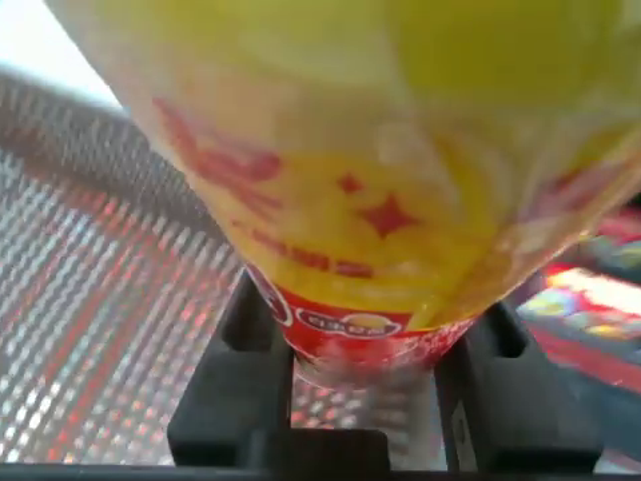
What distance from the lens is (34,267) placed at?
315mm

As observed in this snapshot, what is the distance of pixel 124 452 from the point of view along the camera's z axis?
0.889ft

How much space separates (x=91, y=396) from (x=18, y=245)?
128 mm

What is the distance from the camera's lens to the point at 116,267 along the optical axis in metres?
0.319

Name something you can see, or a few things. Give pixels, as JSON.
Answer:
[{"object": "can", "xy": [415, 201]}]

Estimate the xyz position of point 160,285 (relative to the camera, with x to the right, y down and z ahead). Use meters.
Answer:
(-0.115, 0.032, 0.316)

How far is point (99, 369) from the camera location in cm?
29.1

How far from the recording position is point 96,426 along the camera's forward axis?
276mm

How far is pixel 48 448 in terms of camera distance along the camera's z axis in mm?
270

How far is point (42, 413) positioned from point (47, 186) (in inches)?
6.66

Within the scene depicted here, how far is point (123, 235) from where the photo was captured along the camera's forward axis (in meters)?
0.328

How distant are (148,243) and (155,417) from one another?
123 mm

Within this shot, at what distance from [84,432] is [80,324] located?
0.072m

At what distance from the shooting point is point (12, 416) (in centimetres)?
27.7

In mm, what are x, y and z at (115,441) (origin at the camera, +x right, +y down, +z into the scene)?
(-130, 127, 273)
